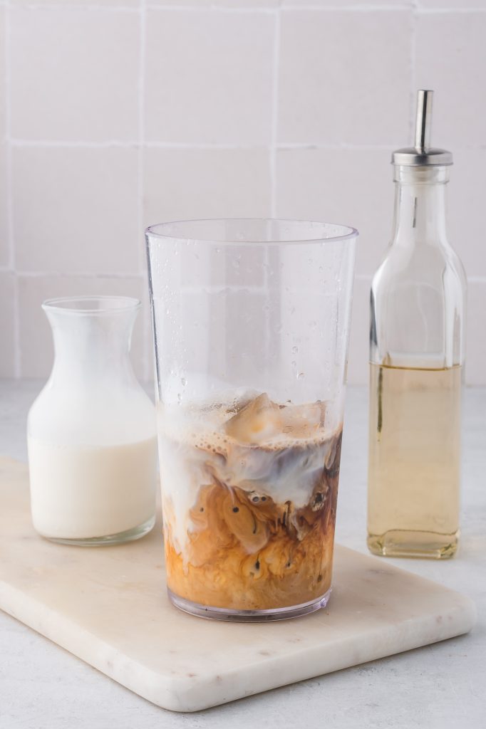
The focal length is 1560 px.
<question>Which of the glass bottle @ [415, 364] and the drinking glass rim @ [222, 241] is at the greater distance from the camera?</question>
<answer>the glass bottle</answer>
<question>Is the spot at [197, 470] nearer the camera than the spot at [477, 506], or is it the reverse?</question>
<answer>the spot at [197, 470]</answer>
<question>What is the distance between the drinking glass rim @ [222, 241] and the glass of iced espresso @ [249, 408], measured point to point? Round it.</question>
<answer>about 8 cm</answer>
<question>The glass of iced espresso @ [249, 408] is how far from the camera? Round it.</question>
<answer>about 72 cm</answer>
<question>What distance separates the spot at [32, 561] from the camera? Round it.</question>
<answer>about 80 cm</answer>
